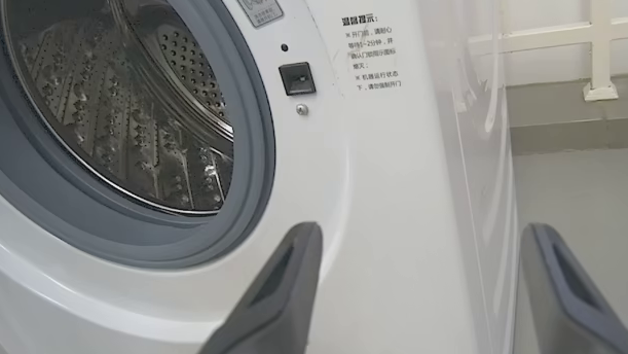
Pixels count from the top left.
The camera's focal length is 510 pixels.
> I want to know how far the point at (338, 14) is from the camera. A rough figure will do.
293 millimeters
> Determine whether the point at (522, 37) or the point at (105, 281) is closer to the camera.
the point at (105, 281)
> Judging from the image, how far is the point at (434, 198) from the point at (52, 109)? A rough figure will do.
447 millimeters
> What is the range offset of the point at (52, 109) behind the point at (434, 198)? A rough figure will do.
257 millimeters
